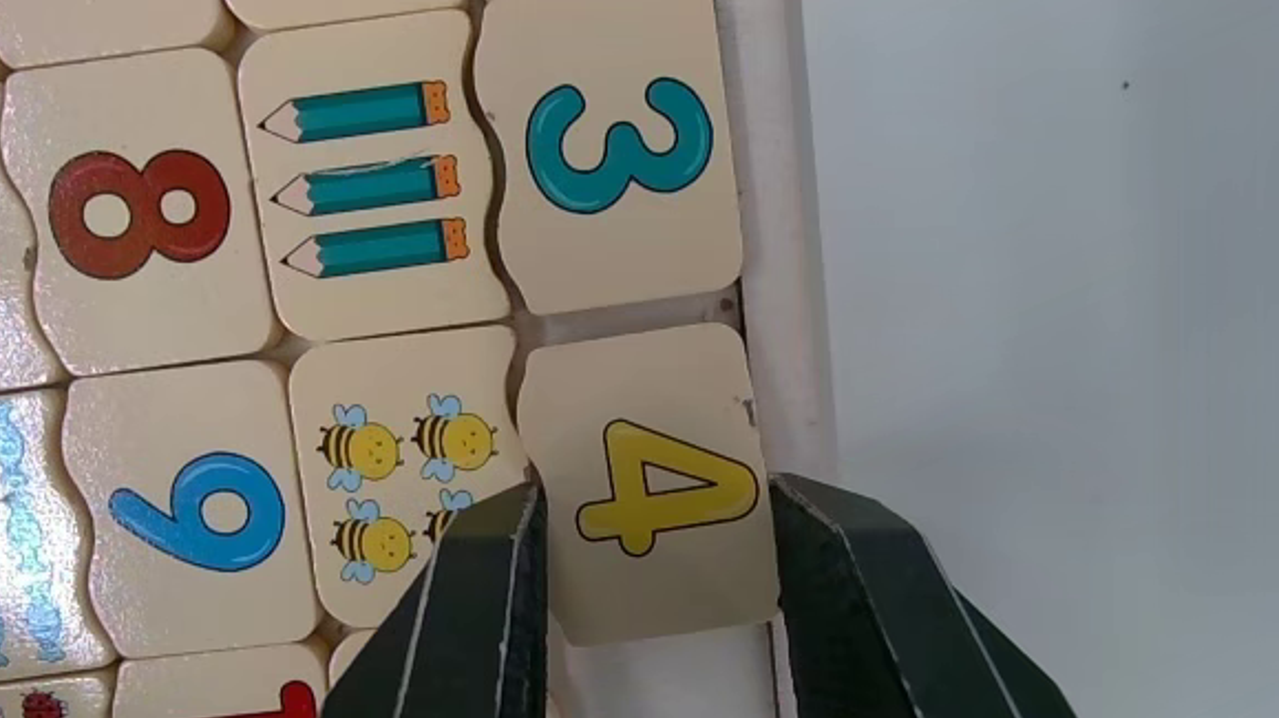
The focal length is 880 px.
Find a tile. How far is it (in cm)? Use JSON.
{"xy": [374, 171], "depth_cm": 10.0}
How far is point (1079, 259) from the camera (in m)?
0.106
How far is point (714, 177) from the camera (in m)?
0.100
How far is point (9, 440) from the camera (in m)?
0.105
